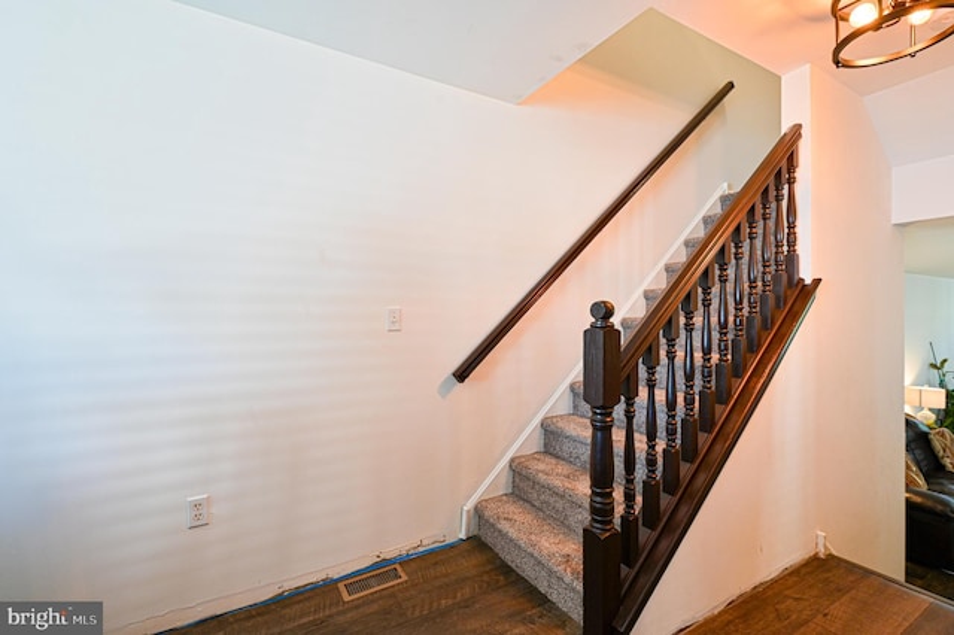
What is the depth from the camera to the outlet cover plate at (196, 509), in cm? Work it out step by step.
Edges: (198, 495), (198, 527)
Real size across the line of sight ≈ 11.8 cm
Size in pixels = 527 − 495 = 32 px
Focal length ≈ 420 px
Distance = focal length × real size ÷ size in pixels = 420 × 11.8 ÷ 32 = 154.9 cm
